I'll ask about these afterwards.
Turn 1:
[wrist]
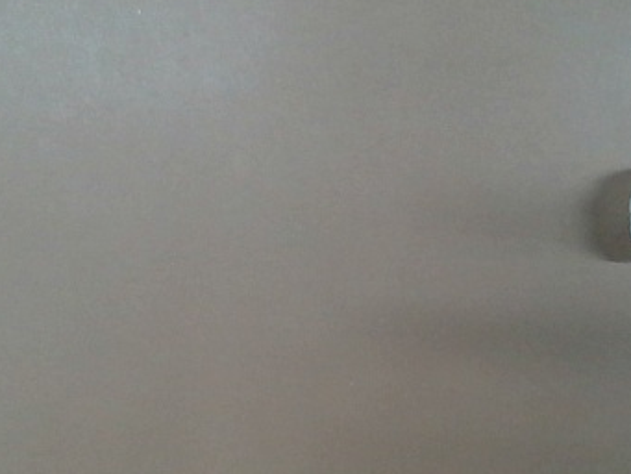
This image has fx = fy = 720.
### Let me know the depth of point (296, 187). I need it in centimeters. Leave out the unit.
59.2

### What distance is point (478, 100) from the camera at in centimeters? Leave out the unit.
57.6

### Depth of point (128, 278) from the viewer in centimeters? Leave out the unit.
60.9

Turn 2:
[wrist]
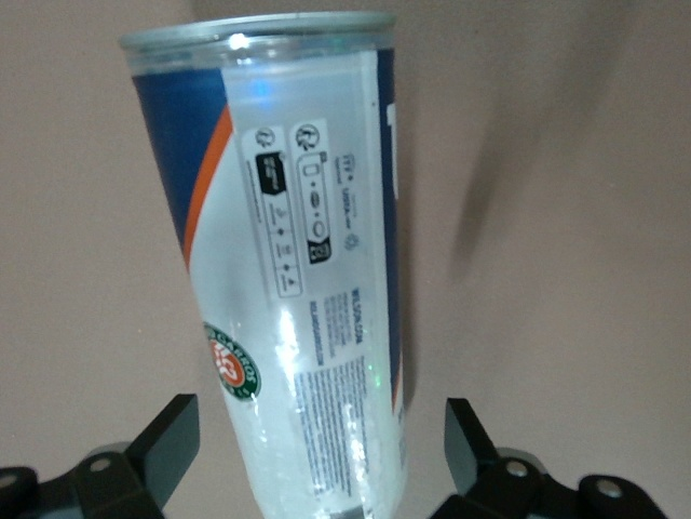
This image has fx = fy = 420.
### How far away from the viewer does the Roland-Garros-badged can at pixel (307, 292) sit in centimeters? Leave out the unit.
11.6

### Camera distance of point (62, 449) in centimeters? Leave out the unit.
25.2

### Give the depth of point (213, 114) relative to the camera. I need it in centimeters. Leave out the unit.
9.5

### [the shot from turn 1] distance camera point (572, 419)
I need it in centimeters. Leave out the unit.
62.0

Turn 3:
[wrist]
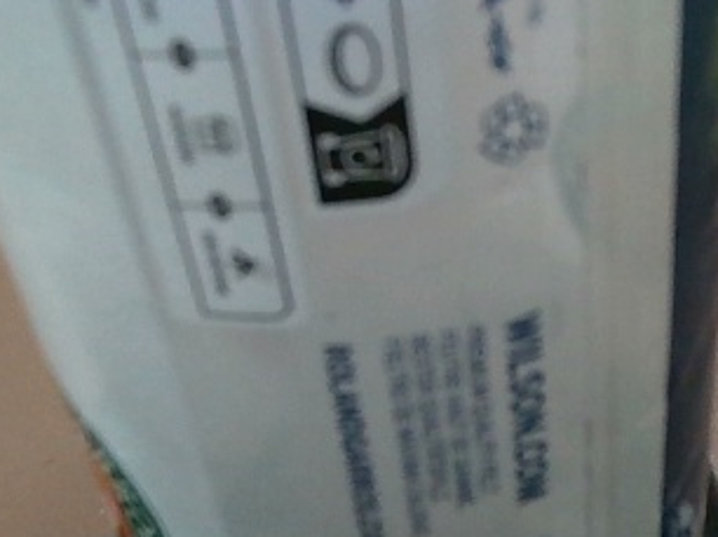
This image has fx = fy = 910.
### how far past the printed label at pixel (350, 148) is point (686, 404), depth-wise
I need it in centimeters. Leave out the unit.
2.2

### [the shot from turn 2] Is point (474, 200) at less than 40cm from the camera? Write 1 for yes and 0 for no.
1

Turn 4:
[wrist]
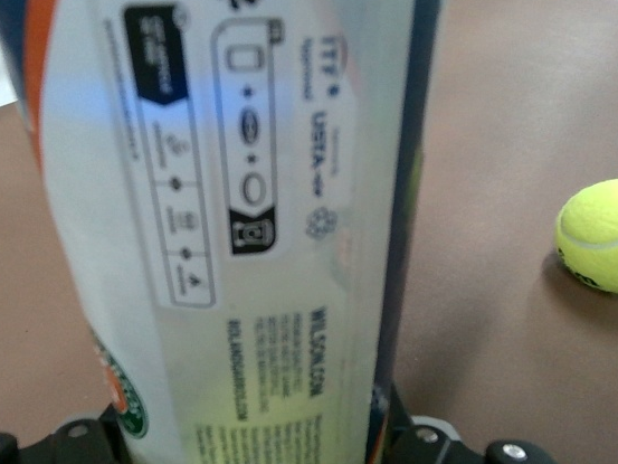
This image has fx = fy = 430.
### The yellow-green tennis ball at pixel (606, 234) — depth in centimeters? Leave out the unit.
24.6

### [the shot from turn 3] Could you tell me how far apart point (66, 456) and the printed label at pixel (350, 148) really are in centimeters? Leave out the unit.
20.2

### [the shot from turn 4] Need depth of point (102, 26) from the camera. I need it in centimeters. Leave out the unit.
5.5

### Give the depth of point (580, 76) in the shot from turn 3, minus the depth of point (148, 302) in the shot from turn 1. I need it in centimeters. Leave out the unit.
-55.5

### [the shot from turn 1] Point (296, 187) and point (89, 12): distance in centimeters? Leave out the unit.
21.4

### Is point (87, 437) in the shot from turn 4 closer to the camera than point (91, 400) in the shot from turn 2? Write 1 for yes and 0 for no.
1

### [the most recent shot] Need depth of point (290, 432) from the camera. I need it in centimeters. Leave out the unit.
8.7

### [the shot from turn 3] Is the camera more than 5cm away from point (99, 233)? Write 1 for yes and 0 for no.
1

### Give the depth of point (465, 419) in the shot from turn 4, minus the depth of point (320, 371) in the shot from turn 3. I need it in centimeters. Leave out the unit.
13.8

